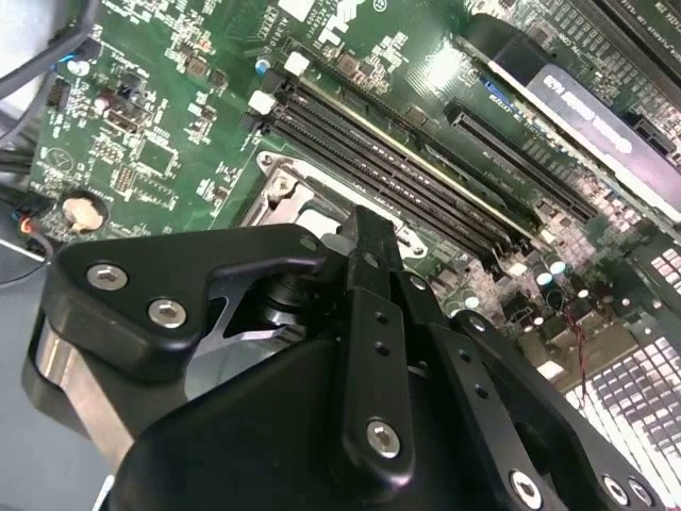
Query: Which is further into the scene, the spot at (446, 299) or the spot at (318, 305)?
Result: Of the spot at (446, 299) and the spot at (318, 305), the more remote from the camera is the spot at (446, 299).
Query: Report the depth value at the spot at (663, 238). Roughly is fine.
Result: The depth of the spot at (663, 238) is 22 cm.
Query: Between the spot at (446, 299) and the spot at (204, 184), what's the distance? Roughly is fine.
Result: The real-world distance between the spot at (446, 299) and the spot at (204, 184) is approximately 15 cm.
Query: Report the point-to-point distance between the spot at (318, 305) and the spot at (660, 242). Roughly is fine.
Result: The distance of the spot at (318, 305) from the spot at (660, 242) is about 20 cm.
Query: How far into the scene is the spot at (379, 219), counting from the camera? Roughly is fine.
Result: From the lens, the spot at (379, 219) is about 15 cm away.
